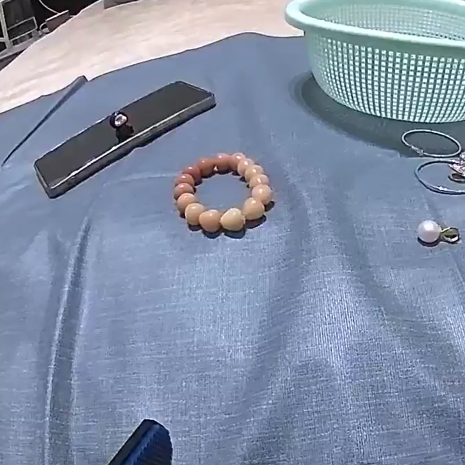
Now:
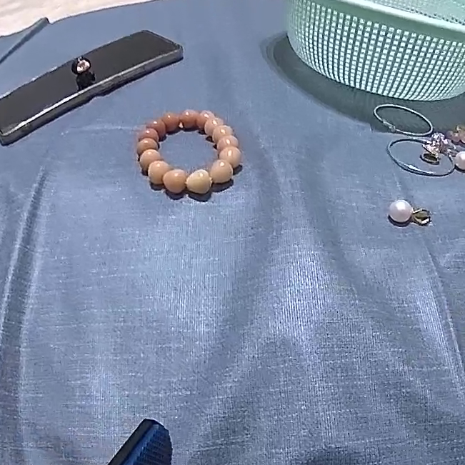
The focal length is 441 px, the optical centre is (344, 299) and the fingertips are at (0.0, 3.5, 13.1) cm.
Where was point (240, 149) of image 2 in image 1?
[271, 186]
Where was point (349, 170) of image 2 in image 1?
[377, 196]
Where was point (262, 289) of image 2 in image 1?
[294, 315]
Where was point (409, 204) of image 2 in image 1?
[437, 224]
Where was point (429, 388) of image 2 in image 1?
[462, 402]
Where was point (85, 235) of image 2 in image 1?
[129, 277]
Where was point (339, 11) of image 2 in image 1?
[359, 44]
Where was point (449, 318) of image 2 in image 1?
out of view
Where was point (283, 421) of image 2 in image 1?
[316, 439]
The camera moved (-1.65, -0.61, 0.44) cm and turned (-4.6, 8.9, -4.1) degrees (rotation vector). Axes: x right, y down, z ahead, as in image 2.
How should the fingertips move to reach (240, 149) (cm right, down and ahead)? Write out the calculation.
Match in image 1: (271, 186)
Lens distortion: too large to triangulate
Depth by eye ≈ 23.0 cm
Right of the camera ≈ -5.8 cm
Down from the camera ≈ -8.4 cm
From the fingertips = (right, down, depth) - fingertips = (-5.8, -8.4, 23.0) - (0.0, 3.5, 13.1) = (-5.8, -11.9, 9.9) cm
Between the fingers? no
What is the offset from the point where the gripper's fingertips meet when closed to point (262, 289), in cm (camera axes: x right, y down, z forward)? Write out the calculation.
Match in image 1: (294, 315)
Lens distortion: small
Without the rotation = (294, 315) rotated by (4.6, -8.9, 4.1) degrees = (223, 273)
Disparity in x = 223 - 262 = -39 px
Pixels from centre = 223 - 344 = -121 px
Depth = (focal length × move right - pixels from centre × move ahead) / disparity = (441 × (-1.65) - (-121) × 0.44) / (-39) = (-727.65 - (-53.24)) / (-39) = -674.41 / (-39) = 17.3 cm
Right of the camera = (x - centre x) × depth / focal length = (262 - 344) × 17.3 / 441 = -3.2 cm
Down from the camera = (y - centre y) × depth / focal length = (289 - 299) × 17.3 / 441 = -0.4 cm
From the fingertips = (right, down, depth) - fingertips = (-3.2, -0.4, 17.3) - (0.0, 3.5, 13.1) = (-3.2, -3.9, 4.2) cm
Between the fingers? no
